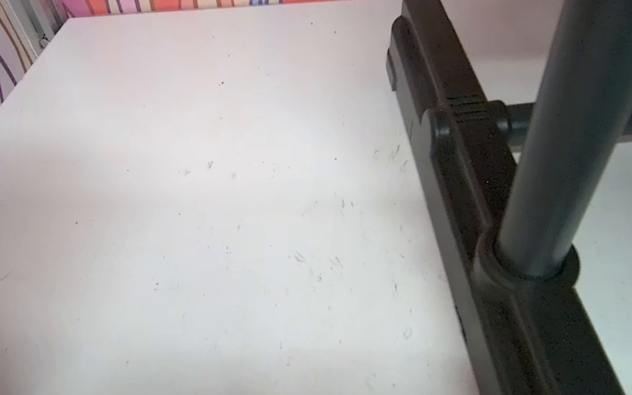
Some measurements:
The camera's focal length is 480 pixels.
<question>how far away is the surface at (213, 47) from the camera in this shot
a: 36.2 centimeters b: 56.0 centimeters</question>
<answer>a</answer>
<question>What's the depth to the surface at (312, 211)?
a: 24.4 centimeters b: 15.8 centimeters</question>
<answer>a</answer>
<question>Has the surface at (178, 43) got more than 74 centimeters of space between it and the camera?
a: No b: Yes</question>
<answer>a</answer>
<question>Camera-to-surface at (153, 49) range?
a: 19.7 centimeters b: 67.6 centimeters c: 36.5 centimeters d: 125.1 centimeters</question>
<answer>c</answer>
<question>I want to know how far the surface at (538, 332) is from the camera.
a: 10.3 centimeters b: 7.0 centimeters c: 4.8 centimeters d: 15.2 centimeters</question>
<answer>d</answer>
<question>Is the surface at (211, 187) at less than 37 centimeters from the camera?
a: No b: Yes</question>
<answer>b</answer>
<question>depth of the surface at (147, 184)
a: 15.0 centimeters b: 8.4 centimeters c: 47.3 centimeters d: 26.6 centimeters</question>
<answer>d</answer>
